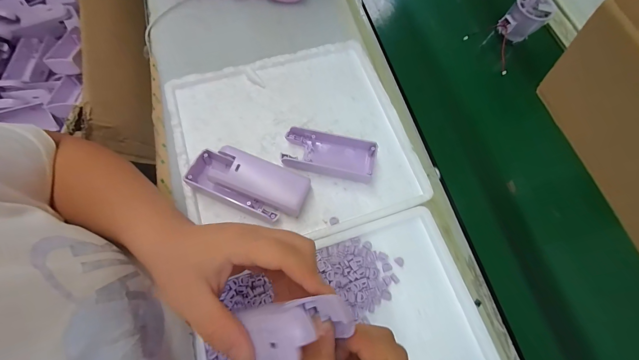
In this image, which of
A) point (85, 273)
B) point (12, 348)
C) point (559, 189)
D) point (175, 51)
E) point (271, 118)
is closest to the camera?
point (12, 348)

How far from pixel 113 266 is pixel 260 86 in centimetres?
26.3

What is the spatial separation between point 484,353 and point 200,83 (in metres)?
0.449

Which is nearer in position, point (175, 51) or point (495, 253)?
point (175, 51)

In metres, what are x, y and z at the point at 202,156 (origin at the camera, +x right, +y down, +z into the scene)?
(-0.131, -0.027, 0.308)

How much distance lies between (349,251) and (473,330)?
0.479 ft

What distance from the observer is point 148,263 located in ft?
0.645

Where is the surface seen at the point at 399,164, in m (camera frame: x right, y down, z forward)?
(0.099, -0.019, 0.338)

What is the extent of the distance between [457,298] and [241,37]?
489mm

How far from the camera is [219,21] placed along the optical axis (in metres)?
0.446

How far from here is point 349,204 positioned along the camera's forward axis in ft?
1.056

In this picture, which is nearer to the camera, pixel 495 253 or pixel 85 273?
pixel 85 273

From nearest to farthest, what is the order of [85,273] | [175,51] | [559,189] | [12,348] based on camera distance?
[12,348] → [85,273] → [175,51] → [559,189]

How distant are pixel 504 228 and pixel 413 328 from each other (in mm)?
411

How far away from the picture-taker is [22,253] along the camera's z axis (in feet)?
0.545

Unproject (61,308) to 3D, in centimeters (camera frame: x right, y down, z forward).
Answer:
(-15.3, 7.6, 16.3)

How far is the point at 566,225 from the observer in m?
0.499

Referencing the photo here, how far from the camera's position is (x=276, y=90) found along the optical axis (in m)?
0.372

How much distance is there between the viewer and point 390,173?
337 millimetres

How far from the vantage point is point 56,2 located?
1.602ft

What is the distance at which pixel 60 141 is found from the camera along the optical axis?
0.271m

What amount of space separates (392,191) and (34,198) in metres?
0.338

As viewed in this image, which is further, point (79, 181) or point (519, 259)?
point (519, 259)
